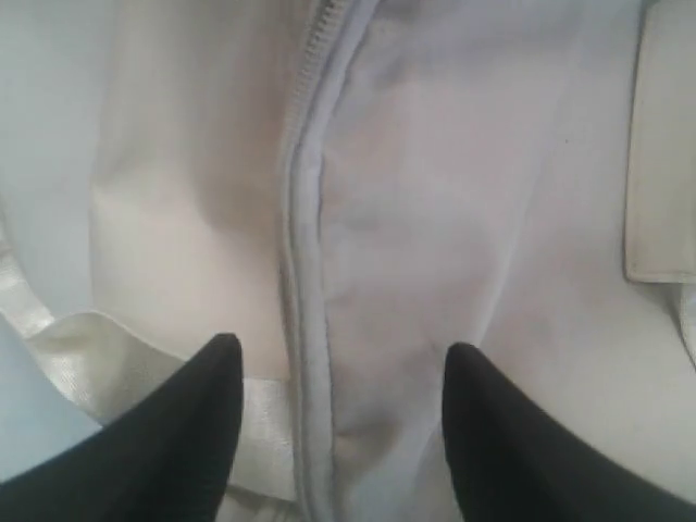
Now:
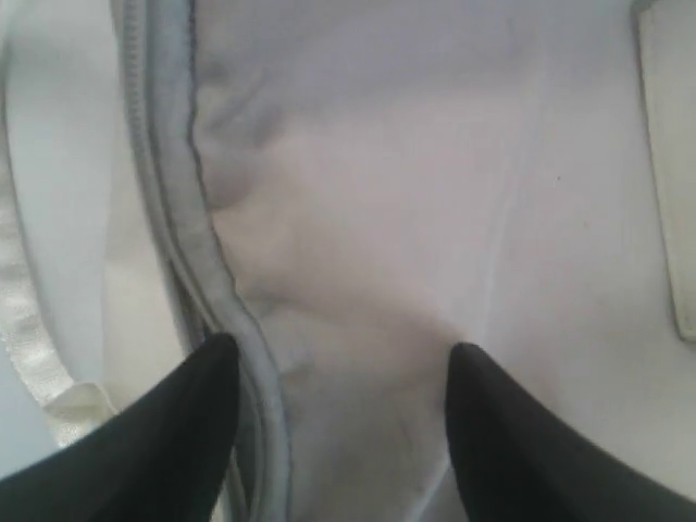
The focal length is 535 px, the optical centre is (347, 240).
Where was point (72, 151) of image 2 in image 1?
[47, 60]
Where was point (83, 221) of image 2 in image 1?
[58, 140]
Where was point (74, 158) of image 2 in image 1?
[50, 68]
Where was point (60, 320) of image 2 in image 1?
[27, 246]
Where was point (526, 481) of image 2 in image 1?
on the gripper
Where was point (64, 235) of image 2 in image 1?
[35, 153]
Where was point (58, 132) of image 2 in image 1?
[31, 36]
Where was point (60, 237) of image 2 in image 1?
[29, 155]
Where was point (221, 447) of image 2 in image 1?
on the gripper
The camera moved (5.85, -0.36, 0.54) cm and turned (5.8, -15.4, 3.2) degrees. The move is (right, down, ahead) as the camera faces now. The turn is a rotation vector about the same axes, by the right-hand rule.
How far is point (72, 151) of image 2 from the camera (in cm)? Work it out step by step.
In image 1: (47, 60)
Lens distortion: small
With the camera's turn undone = (47, 60) rotated by (-5.8, 15.4, -3.2) degrees = (213, 145)
Disparity in x = 213 - 72 = 141 px
Pixels from centre = 213 - 347 = -134 px
Depth = (focal length * move right - pixels from centre * move ahead) / disparity = (535 * 5.85 - (-134) * 0.54) / 141 = (3129.75 - (-72.36)) / 141 = 3202.11 / 141 = 22.7 cm
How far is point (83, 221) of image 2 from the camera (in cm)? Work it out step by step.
In image 1: (58, 140)
Lens distortion: small
With the camera's turn undone = (58, 140) rotated by (-5.8, 15.4, -3.2) degrees = (223, 213)
Disparity in x = 223 - 83 = 140 px
Pixels from centre = 223 - 347 = -124 px
Depth = (focal length * move right - pixels from centre * move ahead) / disparity = (535 * 5.85 - (-124) * 0.54) / 140 = (3129.75 - (-66.96)) / 140 = 3196.71 / 140 = 22.8 cm
